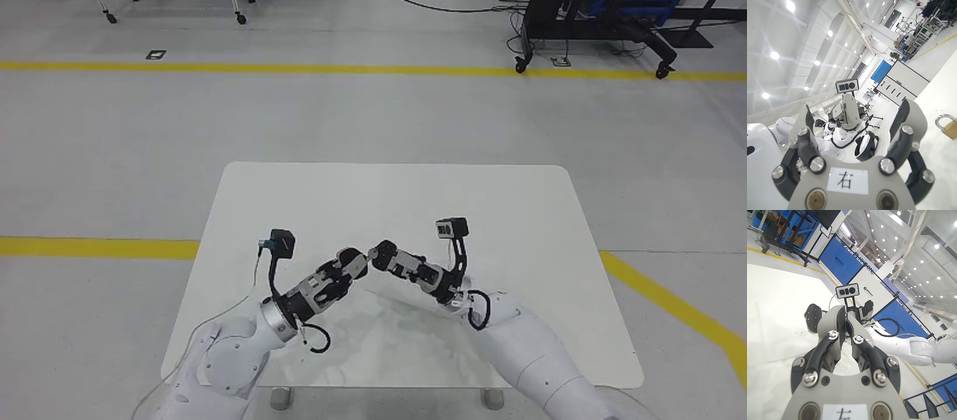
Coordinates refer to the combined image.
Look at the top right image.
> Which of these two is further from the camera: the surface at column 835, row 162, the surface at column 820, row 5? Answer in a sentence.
As for the surface at column 835, row 162 and the surface at column 820, row 5, the farther away is the surface at column 820, row 5.
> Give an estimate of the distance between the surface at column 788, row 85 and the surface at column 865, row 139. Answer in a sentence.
In the real scene, the surface at column 788, row 85 and the surface at column 865, row 139 are separated by 369.6 cm, point to point.
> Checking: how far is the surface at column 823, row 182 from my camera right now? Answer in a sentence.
The z-distance from the camera to the surface at column 823, row 182 is 5.6 cm.
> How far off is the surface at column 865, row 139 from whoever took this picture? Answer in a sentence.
The camera's distance to the surface at column 865, row 139 comes out to 208.6 cm.
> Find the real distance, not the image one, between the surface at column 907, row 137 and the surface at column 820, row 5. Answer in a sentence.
In the real scene, the surface at column 907, row 137 and the surface at column 820, row 5 are separated by 419.6 cm, point to point.
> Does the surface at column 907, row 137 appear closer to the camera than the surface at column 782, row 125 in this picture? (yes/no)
yes
